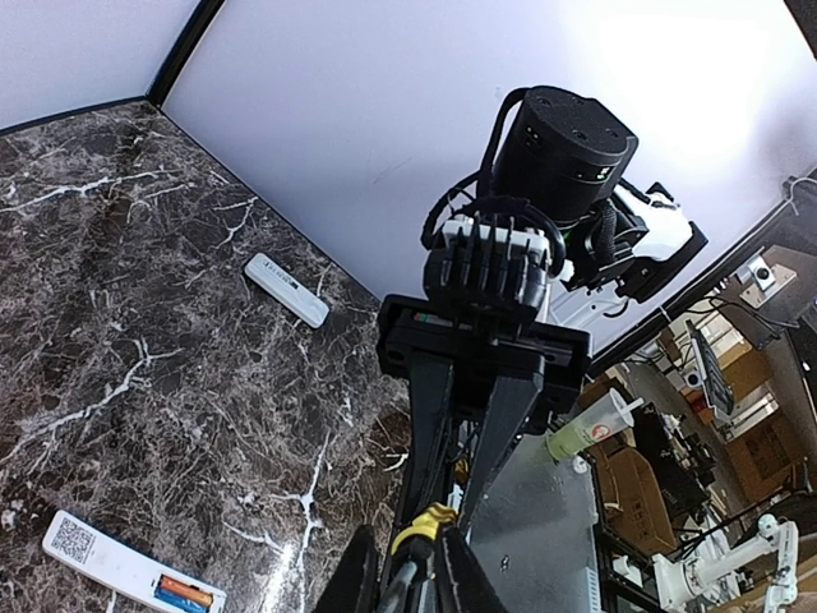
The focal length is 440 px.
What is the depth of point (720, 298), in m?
0.73
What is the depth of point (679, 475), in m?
2.70
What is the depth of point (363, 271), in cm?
83.3
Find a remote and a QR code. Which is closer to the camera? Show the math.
Remote: at (276, 281), depth ~ 58.0 cm
QR code: at (74, 542), depth ~ 22.4 cm
Comparison: 22.4 < 58.0
Closer: QR code
